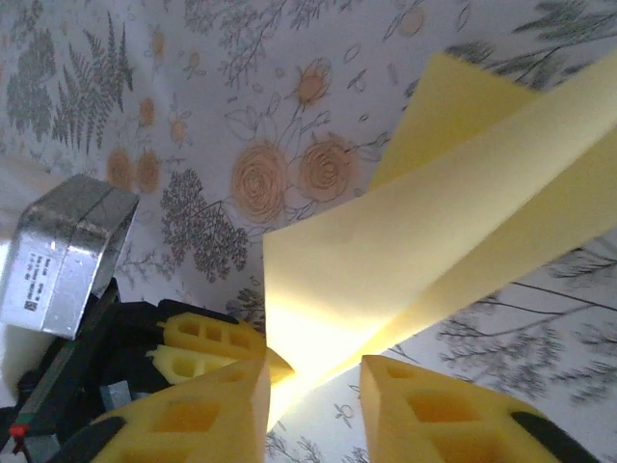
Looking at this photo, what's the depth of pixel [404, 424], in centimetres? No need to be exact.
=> ~6 cm
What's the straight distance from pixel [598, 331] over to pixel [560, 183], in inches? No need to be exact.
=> ~2 in
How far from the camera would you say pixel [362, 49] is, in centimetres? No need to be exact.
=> ~15 cm
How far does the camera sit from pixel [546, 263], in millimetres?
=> ~115 mm
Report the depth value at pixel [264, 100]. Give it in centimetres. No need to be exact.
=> ~18 cm
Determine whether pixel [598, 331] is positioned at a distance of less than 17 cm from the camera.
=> yes
